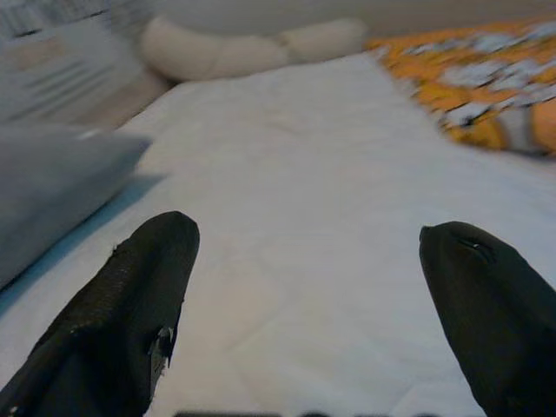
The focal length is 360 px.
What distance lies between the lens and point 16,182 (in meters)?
0.42

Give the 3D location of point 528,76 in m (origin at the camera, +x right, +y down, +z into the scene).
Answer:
(0.477, -0.258, 0.684)

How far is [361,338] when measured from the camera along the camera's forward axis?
0.997 feet

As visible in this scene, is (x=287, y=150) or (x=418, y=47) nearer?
(x=287, y=150)

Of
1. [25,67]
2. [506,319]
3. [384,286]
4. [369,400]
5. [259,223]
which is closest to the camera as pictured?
[506,319]

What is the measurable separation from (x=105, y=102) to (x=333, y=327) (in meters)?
0.89

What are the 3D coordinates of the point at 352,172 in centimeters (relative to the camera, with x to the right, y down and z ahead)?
(10.8, -5.6, 53.6)

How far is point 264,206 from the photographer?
0.50 metres

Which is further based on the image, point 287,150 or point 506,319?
point 287,150

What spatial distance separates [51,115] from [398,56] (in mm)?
867

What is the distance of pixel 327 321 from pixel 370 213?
0.552ft

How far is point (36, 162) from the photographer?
44.9 cm

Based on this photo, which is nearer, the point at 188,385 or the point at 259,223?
the point at 188,385

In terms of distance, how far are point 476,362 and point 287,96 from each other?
876 mm

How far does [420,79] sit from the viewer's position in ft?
2.62

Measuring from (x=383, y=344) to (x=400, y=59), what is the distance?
2.828 feet

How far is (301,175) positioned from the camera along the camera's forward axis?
55.7cm

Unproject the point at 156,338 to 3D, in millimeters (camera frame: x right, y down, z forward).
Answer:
(-25, 26, 72)

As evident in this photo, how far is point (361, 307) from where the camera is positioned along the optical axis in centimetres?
32.9

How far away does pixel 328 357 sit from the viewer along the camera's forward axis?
296mm

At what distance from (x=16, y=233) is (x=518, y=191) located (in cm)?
58.5

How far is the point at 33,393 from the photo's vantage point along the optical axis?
51mm

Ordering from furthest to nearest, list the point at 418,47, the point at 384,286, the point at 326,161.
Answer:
the point at 418,47, the point at 326,161, the point at 384,286
